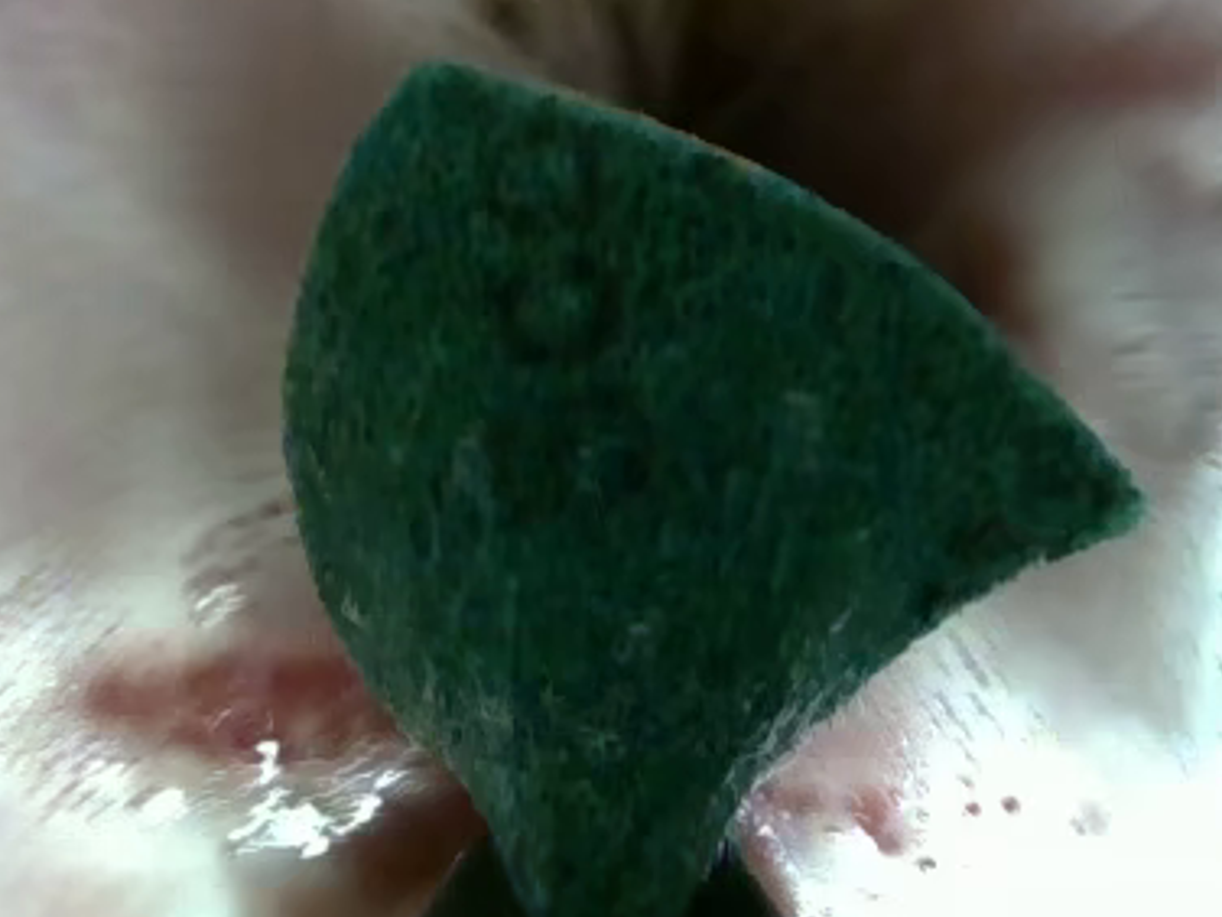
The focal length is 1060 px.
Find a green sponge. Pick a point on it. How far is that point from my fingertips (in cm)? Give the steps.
Where the fingertips would meet: pixel (591, 859), depth: about 9.5 cm
Green sponge: pixel (680, 450), depth: about 8.2 cm
Ahead = object depth - fingertip depth = 8.2 - 9.5 = -1.3 cm
Right of the fingertips: about 0.7 cm
Down from the fingertips: about -3.6 cm
Distance = sqrt(ahead^2 + right^2 + down^2) = sqrt((-1.3)^2 + 0.7^2 + (-3.6)^2) = 3.9 cm
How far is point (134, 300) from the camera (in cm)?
9.5
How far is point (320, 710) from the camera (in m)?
0.11
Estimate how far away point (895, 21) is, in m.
0.10
